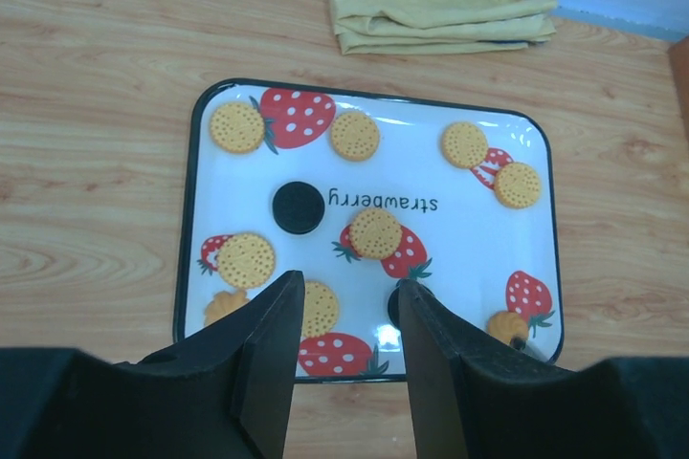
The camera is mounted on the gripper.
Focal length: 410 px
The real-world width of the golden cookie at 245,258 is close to five centimetres.
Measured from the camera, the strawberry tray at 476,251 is forty-one centimetres away.
